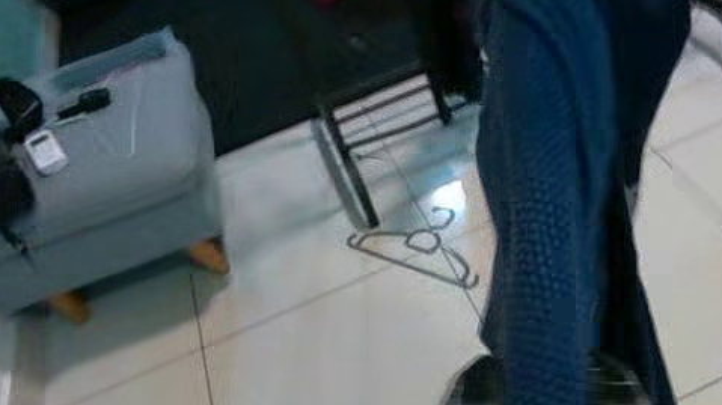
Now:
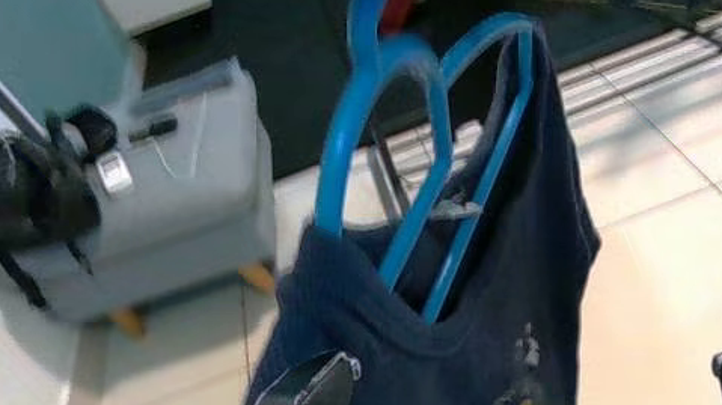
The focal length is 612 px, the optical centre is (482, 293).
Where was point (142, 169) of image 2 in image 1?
[76, 147]
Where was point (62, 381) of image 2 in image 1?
[2, 374]
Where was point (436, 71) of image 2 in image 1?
moved
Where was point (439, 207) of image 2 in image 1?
moved
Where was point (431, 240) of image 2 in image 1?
moved
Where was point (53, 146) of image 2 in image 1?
out of view
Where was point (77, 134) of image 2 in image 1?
out of view
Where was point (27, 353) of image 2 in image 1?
out of view
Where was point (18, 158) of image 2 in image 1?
out of view
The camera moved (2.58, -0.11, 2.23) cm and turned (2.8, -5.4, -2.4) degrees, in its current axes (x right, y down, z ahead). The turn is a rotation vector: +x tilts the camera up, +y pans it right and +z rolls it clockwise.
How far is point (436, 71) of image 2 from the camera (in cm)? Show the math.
In image 1: it moved, so can't triangulate
Estimated depth ≈ 18.9 cm
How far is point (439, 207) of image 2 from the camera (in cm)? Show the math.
In image 1: it moved, so can't triangulate
Estimated depth ≈ 23.0 cm
